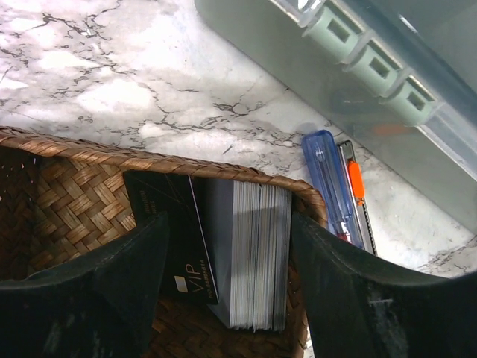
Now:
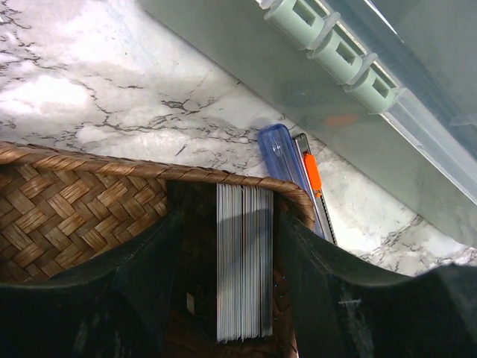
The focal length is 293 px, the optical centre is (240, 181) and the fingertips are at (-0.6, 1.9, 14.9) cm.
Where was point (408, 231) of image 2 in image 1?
[462, 252]
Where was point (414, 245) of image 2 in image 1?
[468, 267]
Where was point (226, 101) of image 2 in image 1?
[274, 106]
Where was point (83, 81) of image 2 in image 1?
[148, 84]
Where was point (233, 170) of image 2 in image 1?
[275, 171]
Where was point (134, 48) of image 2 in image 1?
[193, 55]
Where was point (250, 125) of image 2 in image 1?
[296, 130]
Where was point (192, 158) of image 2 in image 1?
[237, 157]
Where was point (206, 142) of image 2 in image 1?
[252, 144]
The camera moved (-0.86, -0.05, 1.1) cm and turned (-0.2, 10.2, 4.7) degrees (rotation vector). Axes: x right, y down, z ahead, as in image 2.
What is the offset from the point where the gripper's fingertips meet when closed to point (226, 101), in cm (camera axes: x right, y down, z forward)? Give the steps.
In image 1: (274, 106)
Lens distortion: small
Corrected for the turn = (274, 106) rotated by (0.2, -10.2, -4.7) degrees = (215, 105)
Disparity in x = 215 − 226 = -11 px
Pixels from centre = 215 − 240 = -25 px
Depth = (focal length × move right − pixels from centre × move ahead) / disparity = (293 × (-0.86) − (-25) × 1.1) / (-11) = (-251.98 − (-27.5)) / (-11) = -224.48 / (-11) = 20.4 cm
Right of the camera = (x − centre x) × depth / focal length = (226 − 240) × 20.4 / 293 = -1.0 cm
Down from the camera = (y − centre y) × depth / focal length = (101 − 181) × 20.4 / 293 = -5.6 cm
Offset = (right, down, depth) − fingertips = (-1.0, -5.6, 20.4) − (-0.6, 1.9, 14.9) = (-0.4, -7.5, 5.5) cm
Is that point where the fingertips would close? no
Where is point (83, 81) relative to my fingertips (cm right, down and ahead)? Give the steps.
In image 1: (148, 84)
Lens distortion: small
Corrected for the turn = (148, 84) rotated by (0.2, -10.2, -4.7) degrees = (78, 86)
Disparity in x = 78 − 83 = -5 px, too small to triangulate
Estimated depth ≈ 16.3 cm
Right of the camera ≈ -8.9 cm
Down from the camera ≈ -5.6 cm
Offset = (right, down, depth) − fingertips = (-8.9, -5.6, 16.3) − (-0.6, 1.9, 14.9) = (-8.3, -7.5, 1.4) cm
Is that point where the fingertips would close? no
